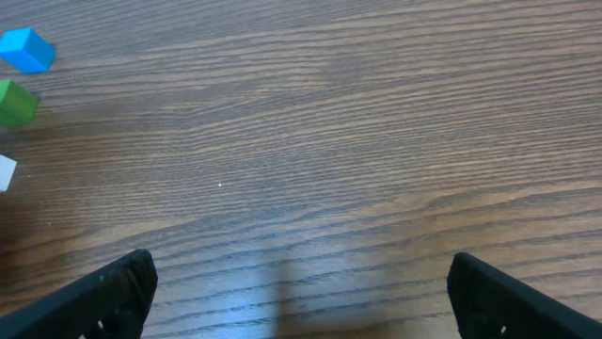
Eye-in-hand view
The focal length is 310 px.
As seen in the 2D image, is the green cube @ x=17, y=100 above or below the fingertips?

above

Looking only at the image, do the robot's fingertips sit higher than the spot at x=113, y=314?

yes

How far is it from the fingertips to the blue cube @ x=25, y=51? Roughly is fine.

33 centimeters

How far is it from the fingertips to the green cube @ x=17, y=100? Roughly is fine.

29 centimeters

